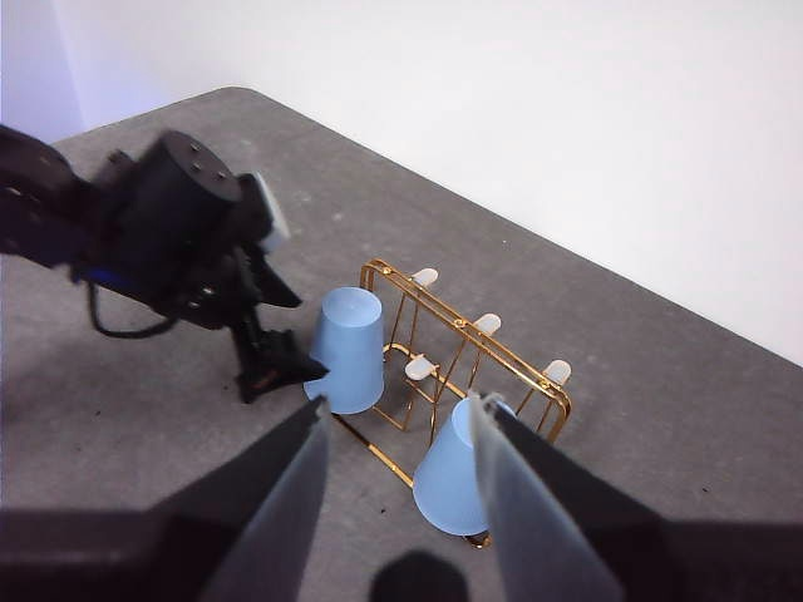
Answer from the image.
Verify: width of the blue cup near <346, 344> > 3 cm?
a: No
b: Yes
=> b
